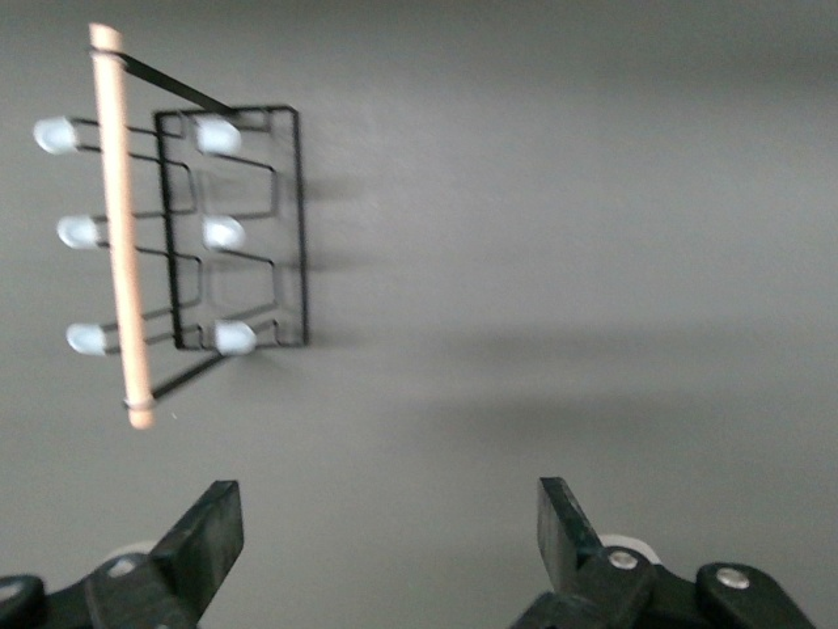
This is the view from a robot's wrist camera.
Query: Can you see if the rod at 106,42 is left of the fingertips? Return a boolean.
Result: true
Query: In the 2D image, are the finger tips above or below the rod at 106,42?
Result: The finger tips appear below the rod at 106,42 in the 2D image.
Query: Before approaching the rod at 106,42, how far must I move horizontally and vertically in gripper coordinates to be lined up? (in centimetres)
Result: Go 17.8 cm left and 21.5 cm up.
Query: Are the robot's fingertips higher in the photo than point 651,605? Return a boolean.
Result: True.
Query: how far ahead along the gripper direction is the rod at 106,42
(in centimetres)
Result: About 15.4 cm, forward only.
